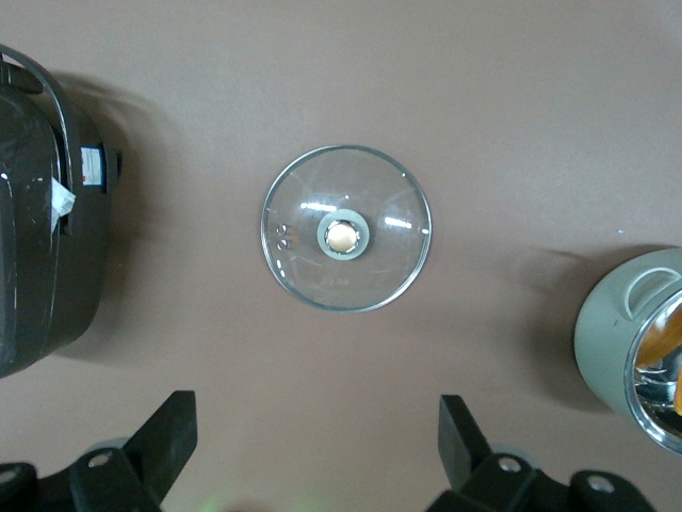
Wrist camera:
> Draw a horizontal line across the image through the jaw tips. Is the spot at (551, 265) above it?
Yes.
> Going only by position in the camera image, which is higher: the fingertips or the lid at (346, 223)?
The lid at (346, 223) is higher in the camera image.
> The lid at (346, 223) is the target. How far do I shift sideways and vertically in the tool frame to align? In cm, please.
Move the gripper 1.3 cm to the right and 7.7 cm up.
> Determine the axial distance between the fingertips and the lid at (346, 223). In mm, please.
Roughly 380 mm ahead of the tips.
